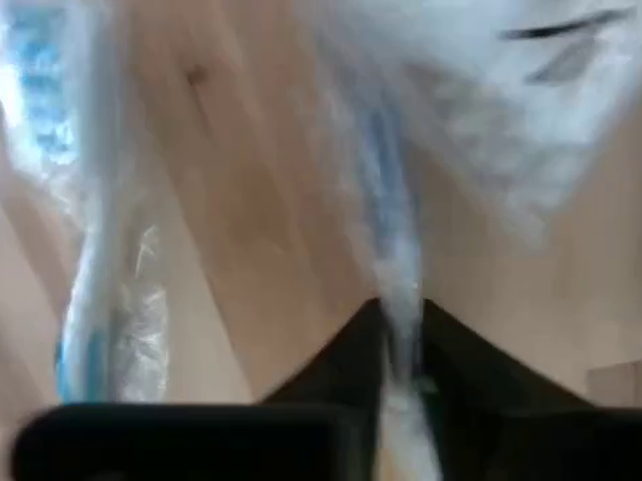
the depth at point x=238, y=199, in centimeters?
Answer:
Roughly 10.4 cm.
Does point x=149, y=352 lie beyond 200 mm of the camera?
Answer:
No
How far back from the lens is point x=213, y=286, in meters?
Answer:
It's about 0.112 m away.
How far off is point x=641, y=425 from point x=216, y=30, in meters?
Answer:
My estimate is 0.097 m.
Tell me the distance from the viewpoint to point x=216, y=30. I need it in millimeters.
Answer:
Roughly 93 mm.
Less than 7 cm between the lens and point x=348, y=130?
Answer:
No
